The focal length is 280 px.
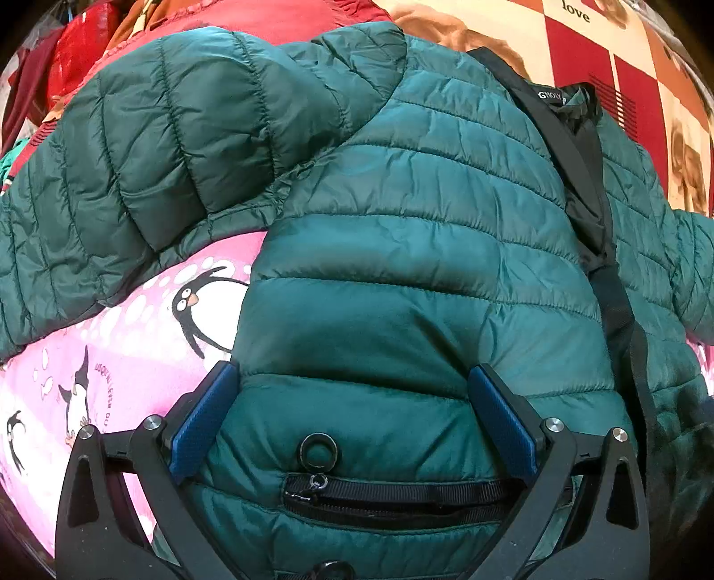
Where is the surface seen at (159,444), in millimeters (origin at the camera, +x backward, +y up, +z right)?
(-55, -44, -56)

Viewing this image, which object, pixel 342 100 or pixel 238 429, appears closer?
pixel 238 429

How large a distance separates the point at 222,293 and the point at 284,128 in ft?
0.318

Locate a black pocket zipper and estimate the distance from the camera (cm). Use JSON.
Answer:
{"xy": [383, 490], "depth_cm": 6.1}

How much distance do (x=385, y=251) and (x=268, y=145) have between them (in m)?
0.091

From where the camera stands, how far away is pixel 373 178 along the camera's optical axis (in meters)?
0.144

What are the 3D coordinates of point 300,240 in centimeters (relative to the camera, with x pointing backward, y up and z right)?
(-12.8, 2.5, -2.5)

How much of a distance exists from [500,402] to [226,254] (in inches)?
5.91

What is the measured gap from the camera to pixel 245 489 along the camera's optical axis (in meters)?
0.066

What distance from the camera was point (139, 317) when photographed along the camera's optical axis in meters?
0.117

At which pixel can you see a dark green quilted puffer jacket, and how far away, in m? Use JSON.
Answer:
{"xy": [414, 249], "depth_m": 0.124}

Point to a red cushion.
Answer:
(250, 17)

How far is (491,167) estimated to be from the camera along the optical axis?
15.6 centimetres

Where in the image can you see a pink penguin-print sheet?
(111, 357)

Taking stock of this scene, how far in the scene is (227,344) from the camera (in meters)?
0.112

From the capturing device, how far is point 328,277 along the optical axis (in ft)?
0.370

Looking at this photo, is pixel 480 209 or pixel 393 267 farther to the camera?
pixel 480 209

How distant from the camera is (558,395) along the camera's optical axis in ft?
0.277

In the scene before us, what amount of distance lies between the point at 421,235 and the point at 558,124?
0.672 ft

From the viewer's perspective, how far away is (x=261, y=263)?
125 millimetres

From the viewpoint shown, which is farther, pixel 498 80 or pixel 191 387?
pixel 498 80
